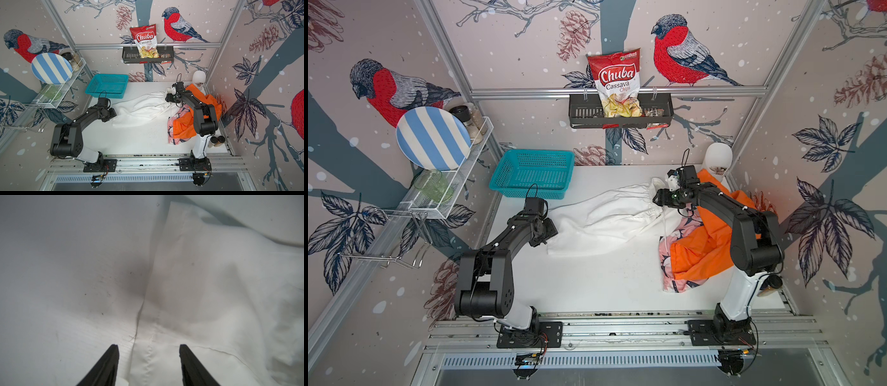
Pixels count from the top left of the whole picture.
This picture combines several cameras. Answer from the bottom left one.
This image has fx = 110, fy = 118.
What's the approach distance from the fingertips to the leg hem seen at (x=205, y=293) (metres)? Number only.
0.056
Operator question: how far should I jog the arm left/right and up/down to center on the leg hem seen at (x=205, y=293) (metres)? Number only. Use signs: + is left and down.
(-0.070, -0.021)
